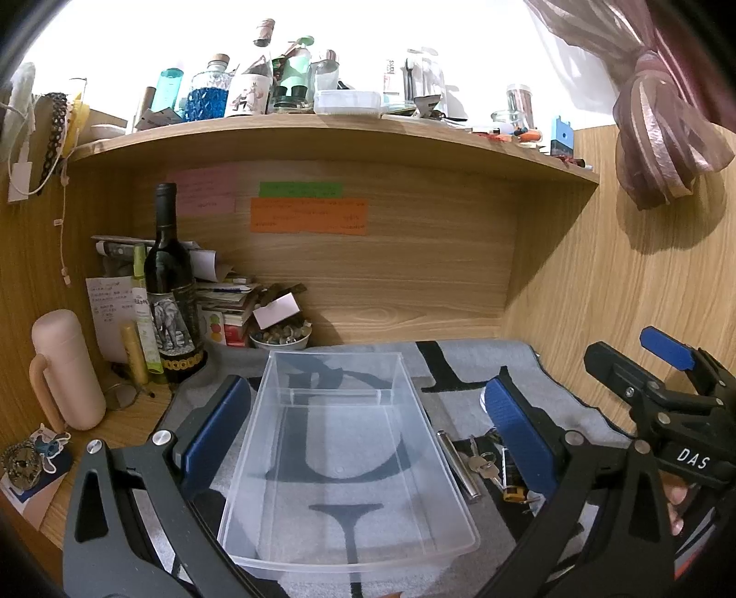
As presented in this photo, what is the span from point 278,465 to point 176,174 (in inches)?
19.72

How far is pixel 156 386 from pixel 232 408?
38.9cm

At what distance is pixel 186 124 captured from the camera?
20.8cm

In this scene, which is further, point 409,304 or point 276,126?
point 409,304

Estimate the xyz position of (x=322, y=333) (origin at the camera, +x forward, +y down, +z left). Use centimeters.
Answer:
(53.5, 6.9, 8.7)

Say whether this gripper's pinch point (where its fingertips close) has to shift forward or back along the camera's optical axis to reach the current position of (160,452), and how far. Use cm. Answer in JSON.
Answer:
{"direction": "back", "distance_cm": 7.7}

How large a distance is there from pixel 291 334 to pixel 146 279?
0.779 ft

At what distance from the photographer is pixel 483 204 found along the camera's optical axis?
502 millimetres

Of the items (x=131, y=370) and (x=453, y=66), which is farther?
(x=453, y=66)

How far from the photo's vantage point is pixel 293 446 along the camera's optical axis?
274 millimetres

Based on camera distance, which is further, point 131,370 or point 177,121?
point 131,370

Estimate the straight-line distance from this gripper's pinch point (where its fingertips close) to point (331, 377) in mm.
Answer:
230

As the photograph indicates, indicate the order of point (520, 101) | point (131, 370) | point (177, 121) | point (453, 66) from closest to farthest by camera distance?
point (177, 121) → point (131, 370) → point (520, 101) → point (453, 66)

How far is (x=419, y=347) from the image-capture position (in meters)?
0.51

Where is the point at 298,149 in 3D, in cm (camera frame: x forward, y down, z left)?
(34.4, -20.4, 9.5)

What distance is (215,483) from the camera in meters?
0.20

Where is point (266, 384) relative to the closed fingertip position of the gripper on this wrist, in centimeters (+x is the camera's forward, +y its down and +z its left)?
(13.9, 5.5, 10.5)

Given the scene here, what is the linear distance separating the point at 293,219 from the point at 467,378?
0.40 m

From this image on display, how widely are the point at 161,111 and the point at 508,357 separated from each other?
66.3 cm

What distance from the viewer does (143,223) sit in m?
0.41

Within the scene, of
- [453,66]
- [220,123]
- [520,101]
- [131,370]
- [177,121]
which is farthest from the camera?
[453,66]

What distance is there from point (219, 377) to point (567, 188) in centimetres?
63.1

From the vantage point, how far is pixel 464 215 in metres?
0.51

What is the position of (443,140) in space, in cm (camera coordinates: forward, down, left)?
(25.8, -16.6, -7.9)

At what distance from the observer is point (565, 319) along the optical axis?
0.39m

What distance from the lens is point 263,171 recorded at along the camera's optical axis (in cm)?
42.8

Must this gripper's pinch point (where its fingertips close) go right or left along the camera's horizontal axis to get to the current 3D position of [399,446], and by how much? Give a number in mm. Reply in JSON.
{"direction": "right", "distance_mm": 36}
